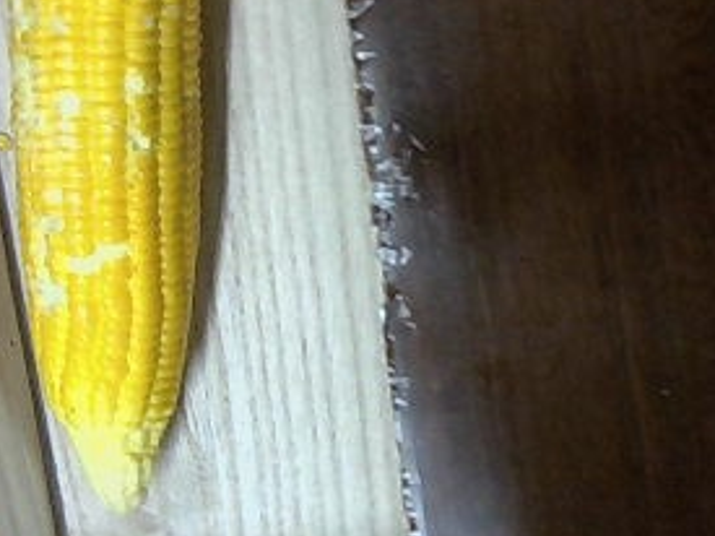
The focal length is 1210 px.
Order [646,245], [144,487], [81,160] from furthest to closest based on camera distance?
1. [144,487]
2. [81,160]
3. [646,245]

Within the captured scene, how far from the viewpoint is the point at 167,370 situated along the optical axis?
34.7 centimetres

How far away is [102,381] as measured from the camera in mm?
337

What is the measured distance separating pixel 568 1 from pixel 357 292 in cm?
13.8

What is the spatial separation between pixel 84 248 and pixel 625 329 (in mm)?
143

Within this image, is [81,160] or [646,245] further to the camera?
[81,160]

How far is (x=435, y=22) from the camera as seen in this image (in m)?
0.25

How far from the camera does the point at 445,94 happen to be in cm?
25.8

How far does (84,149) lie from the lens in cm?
31.4

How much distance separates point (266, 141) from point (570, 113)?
0.407ft

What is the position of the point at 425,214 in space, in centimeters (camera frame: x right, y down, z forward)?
(1.5, -1.2, 26.5)

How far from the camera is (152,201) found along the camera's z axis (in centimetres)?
32.2

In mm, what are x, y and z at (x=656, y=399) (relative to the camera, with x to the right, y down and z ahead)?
(67, 30, 270)

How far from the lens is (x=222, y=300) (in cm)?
37.2

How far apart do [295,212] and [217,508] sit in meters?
0.10

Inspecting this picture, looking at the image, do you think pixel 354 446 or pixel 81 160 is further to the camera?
pixel 354 446

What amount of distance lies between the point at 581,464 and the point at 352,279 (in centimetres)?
11.1

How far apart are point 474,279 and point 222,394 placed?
0.445 ft

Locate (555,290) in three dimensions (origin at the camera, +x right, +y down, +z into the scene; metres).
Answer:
(0.044, 0.005, 0.266)

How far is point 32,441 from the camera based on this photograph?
1.276 feet

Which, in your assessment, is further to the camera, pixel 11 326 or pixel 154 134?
pixel 11 326

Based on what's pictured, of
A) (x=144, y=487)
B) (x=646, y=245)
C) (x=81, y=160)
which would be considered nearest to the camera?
(x=646, y=245)

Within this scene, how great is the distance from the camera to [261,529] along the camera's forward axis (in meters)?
0.39
